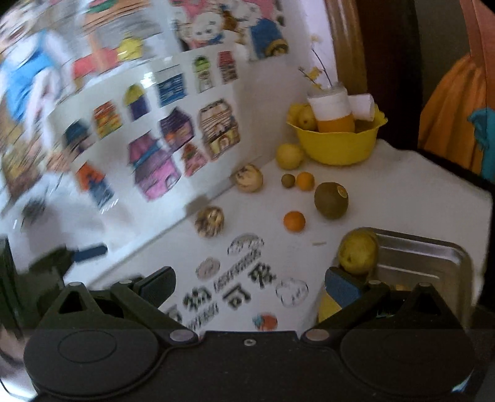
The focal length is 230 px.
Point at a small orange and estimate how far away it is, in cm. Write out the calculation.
Pixel: (294, 222)
Edges: (283, 221), (305, 221)
Span in the image = 305 - 283 = 22 px
Actual span ≈ 3.4 cm
Depth = focal length * actual span / span in the image = 230 * 3.4 / 22 = 35.5 cm
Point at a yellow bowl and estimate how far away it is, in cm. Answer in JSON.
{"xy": [329, 148], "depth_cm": 40.6}
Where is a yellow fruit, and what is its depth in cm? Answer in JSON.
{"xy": [289, 154], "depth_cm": 45.3}
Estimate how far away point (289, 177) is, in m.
0.431
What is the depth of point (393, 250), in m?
0.280
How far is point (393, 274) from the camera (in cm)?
25.5
